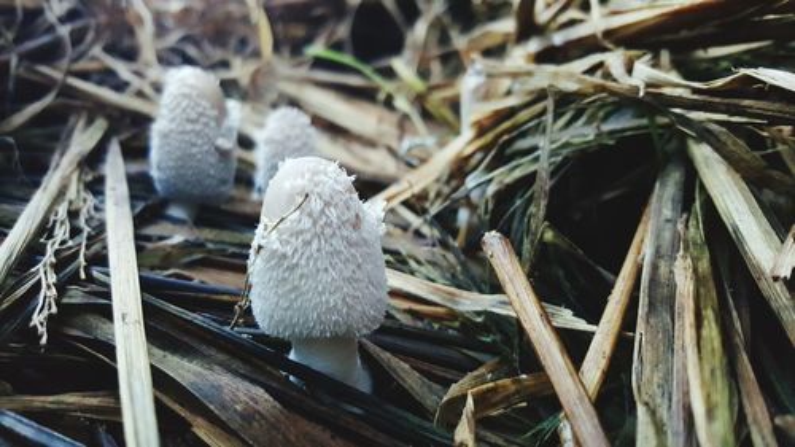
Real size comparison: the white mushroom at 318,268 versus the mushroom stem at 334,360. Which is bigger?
white mushroom
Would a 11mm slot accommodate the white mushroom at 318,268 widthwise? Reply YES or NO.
NO
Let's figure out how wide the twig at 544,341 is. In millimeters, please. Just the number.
5
